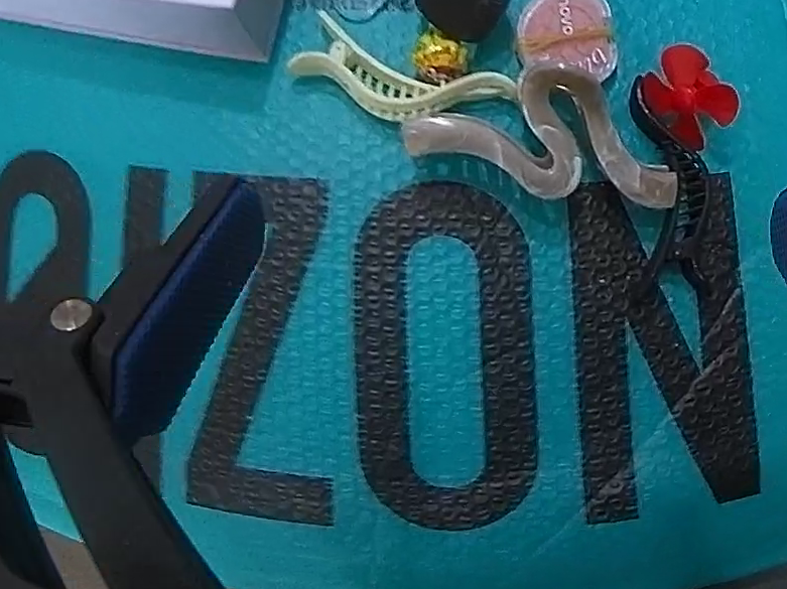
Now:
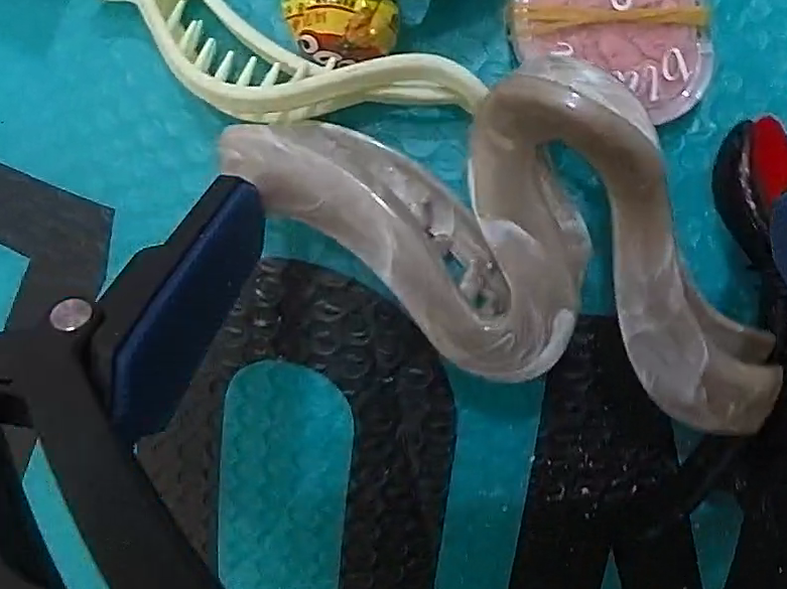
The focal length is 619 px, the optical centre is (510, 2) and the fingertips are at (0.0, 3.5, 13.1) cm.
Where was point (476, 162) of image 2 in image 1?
[526, 104]
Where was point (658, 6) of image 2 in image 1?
[586, 30]
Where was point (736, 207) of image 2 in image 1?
[642, 118]
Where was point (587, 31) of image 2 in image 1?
[555, 46]
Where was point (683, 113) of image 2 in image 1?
[607, 77]
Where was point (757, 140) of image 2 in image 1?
[644, 84]
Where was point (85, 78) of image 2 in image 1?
[293, 118]
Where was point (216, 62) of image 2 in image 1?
[386, 92]
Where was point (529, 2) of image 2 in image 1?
[524, 38]
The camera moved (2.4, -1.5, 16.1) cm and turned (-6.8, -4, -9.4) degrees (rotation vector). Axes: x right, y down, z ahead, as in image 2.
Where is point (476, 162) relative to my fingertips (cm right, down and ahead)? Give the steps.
Same point in image 1: (526, 104)
Lens distortion: small
Corrected for the turn = (526, 104) rotated by (6.8, 4, 9.4) degrees = (558, 35)
Disparity in y = 35 − 162 = -127 px
Pixels from centre = 35 − 2 = 33 px
Depth = (focal length × move down − pixels from centre × move ahead) / disparity = (619 × (-1.5) − 33 × 16.1) / (-127) = (-928.5 − 531.3) / (-127) = -1459.8 / (-127) = 11.5 cm
Right of the camera = (x − centre x) × depth / focal length = (476 − 510) × 11.5 / 619 = -0.6 cm
Down from the camera = (y − centre y) × depth / focal length = (162 − 2) × 11.5 / 619 = 3.0 cm
Offset = (right, down, depth) − fingertips = (-0.6, 3.0, 11.5) − (0.0, 3.5, 13.1) = (-0.6, -0.5, -1.6) cm
Between the fingers? yes
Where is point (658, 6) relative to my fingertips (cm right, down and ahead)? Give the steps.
Same point in image 1: (586, 30)
Lens distortion: too large to triangulate
Depth by eye ≈ 14.7 cm
Right of the camera = (x − centre x) × depth / focal length = (658 − 510) × 14.7 / 619 = 3.5 cm
Down from the camera = (y − centre y) × depth / focal length = (6 − 2) × 14.7 / 619 = 0.1 cm
Offset = (right, down, depth) − fingertips = (3.5, 0.1, 14.7) − (0.0, 3.5, 13.1) = (3.5, -3.4, 1.6) cm
Between the fingers? no
